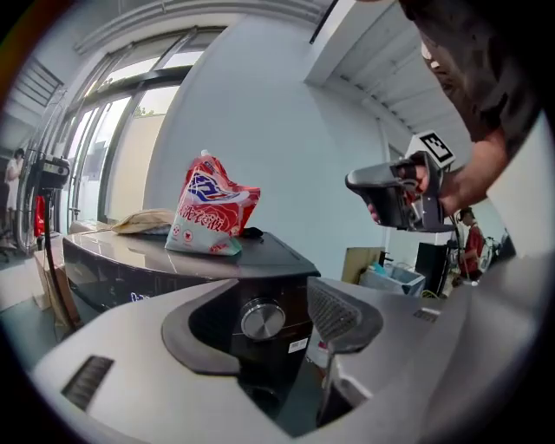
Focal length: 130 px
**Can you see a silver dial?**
Yes.

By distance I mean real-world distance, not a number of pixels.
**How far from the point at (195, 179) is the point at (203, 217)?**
100 millimetres.

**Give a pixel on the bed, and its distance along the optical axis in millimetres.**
I don't see a bed.

